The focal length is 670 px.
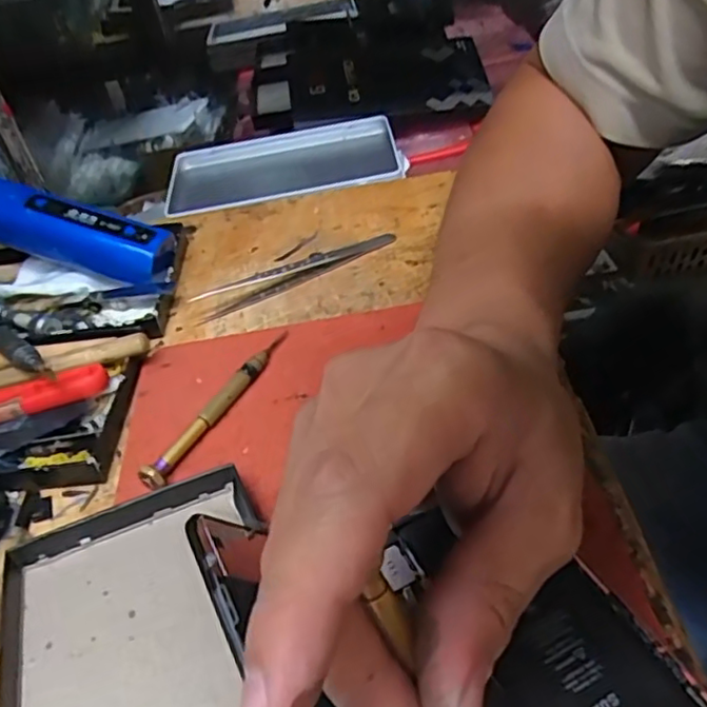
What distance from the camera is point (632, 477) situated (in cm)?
46.1

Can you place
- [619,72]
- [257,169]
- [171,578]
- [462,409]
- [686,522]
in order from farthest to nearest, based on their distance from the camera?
[257,169] > [686,522] > [619,72] > [171,578] > [462,409]

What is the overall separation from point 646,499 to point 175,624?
1.081ft

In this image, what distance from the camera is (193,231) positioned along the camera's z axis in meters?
0.456

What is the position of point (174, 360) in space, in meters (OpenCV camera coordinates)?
(-0.095, 0.004, 0.354)

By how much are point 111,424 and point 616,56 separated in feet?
0.979

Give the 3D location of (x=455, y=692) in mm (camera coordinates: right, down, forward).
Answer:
(20, 67, 133)

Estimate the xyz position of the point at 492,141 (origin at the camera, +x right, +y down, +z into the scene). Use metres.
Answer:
(0.071, -0.108, 0.342)

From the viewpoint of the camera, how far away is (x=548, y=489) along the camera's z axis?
171 millimetres

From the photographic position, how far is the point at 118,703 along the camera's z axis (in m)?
0.221

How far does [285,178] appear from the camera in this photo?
55.8 cm

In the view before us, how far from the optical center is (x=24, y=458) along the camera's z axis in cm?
30.9

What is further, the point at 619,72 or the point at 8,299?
the point at 8,299

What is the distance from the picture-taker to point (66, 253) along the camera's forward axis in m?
0.400

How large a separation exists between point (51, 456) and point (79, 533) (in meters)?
0.054

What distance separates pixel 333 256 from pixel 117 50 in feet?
1.859

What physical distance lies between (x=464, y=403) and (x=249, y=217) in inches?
13.56

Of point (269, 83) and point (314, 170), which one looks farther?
point (269, 83)

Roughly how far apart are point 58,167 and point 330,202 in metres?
0.427

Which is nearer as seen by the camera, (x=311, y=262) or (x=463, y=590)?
(x=463, y=590)

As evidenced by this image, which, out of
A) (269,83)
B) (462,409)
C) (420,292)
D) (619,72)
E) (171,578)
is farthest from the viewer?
(269,83)

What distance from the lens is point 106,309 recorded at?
39.7 cm

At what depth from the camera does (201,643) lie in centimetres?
23.2
